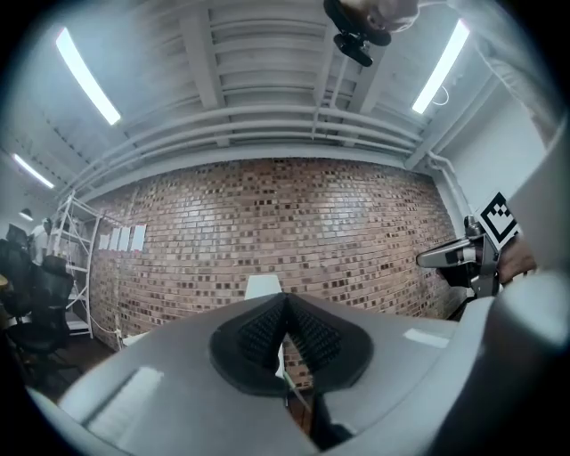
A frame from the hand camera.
**How far away from the viewer does pixel (297,127) sit, in cm? Tell me briefly.**
About 135.3 centimetres from the camera.

**Of pixel (349,160) and pixel (180,236), which sits deeper in the scene? Answer in a sentence.**
I'd go with pixel (349,160).

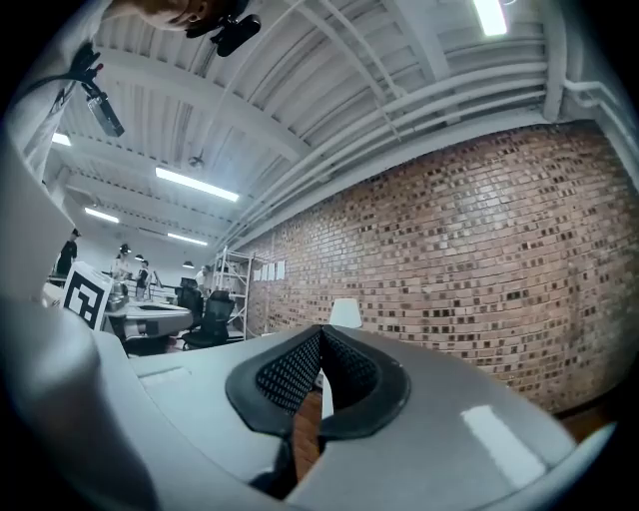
**How far away from the viewer does pixel (310,315) sit, in cm? Tell me briefly.**
About 168.2 centimetres from the camera.

**Of pixel (426,310) and pixel (252,117), which sits deeper in the scene? Answer in a sentence.**
I'd go with pixel (252,117).

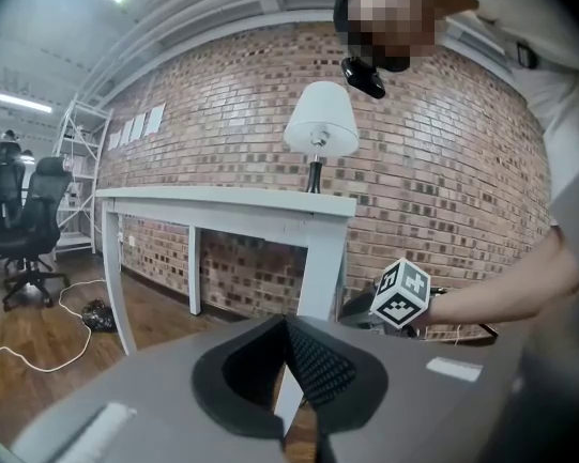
**How far away from the viewer does pixel (318,304) sit, in cm? Tell me briefly.**
About 23.4 centimetres from the camera.

**Of pixel (243,198) and pixel (257,243), which sits deeper in the scene? Answer in a sentence.**
I'd go with pixel (257,243).

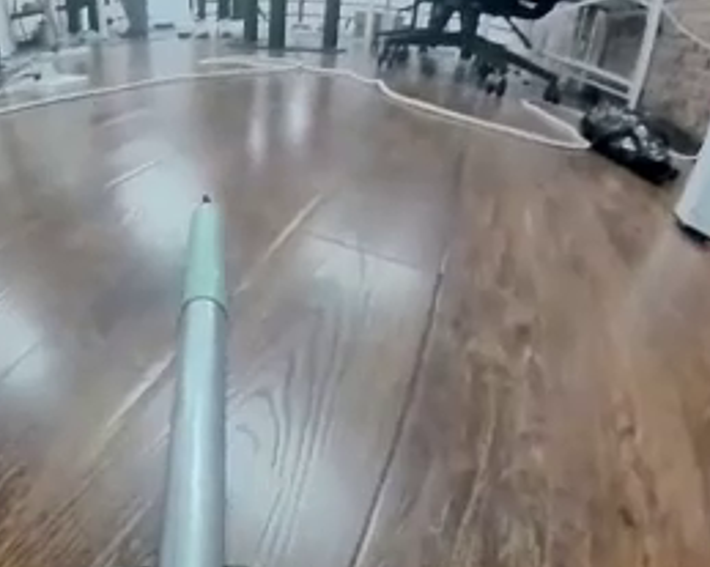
**How far away from the viewer does pixel (535,409) sit, in cm? Tell me briefly.**
About 19.9 centimetres from the camera.

**Of pixel (481,461) and pixel (401,119), which sits deeper in the scene? Answer in a sentence.**
I'd go with pixel (401,119).

